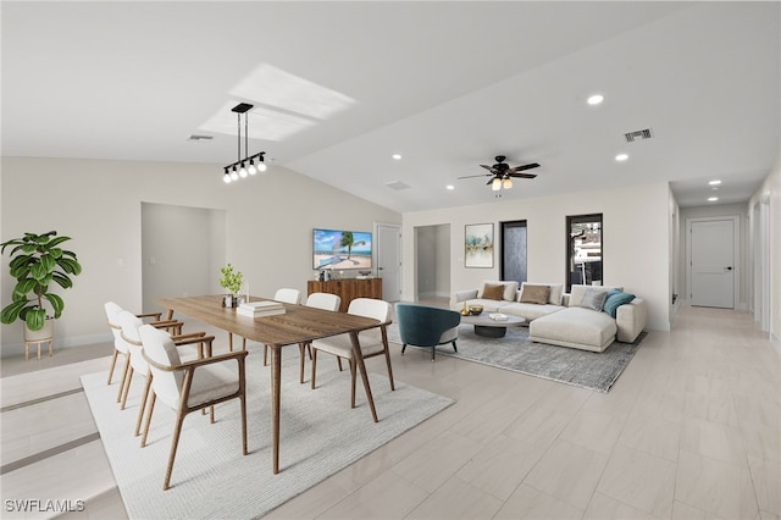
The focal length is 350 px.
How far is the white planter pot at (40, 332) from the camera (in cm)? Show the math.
Edge pixels: (24, 333), (53, 329)
Physical span ≈ 36.0 cm
Span in pixels = √((53 - 24)² + (333 - 329)²) = 29 px
Depth = focal length × physical span / span in pixels = 350 × 36.0 / 29 = 434.5 cm
